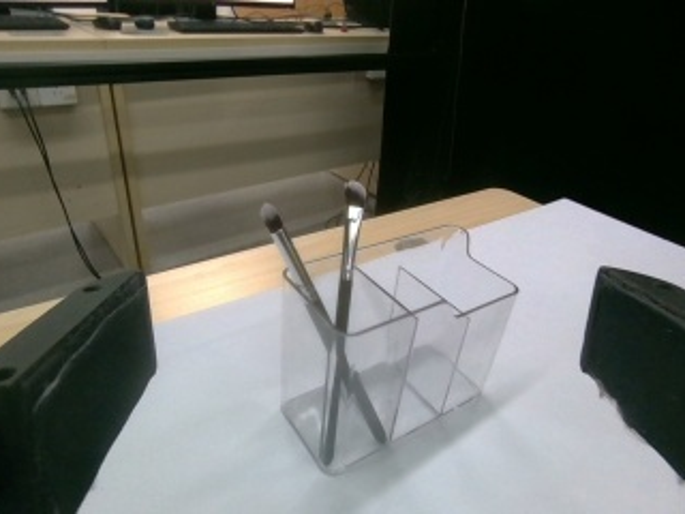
Hey, how wide's the organizer in cm? A rough figure will do.
14 centimetres

